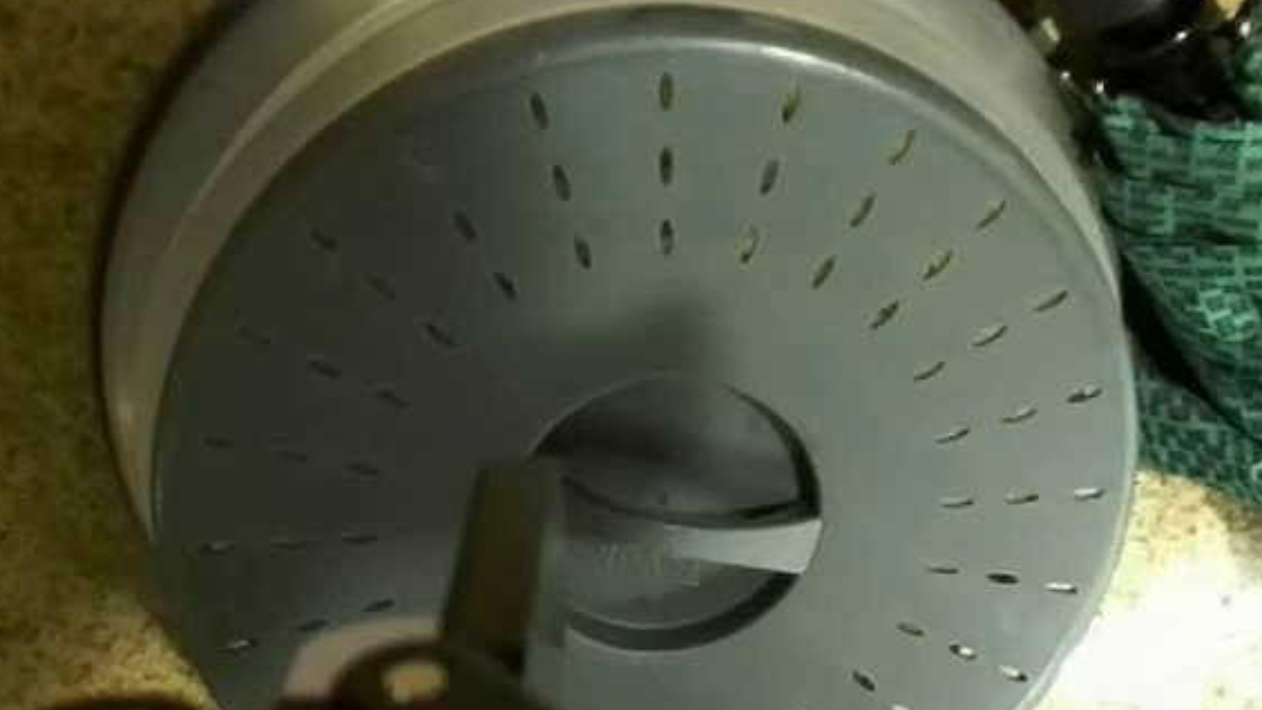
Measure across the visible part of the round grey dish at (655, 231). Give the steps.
Physical size ≈ 22.7 cm
Edges: (118, 207), (1131, 405)
Apparent size = sqrt((1131 - 118)^2 + (405 - 207)^2) = 1032 px
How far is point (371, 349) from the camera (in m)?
0.323
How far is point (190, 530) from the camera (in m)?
0.334
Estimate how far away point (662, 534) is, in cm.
34.4
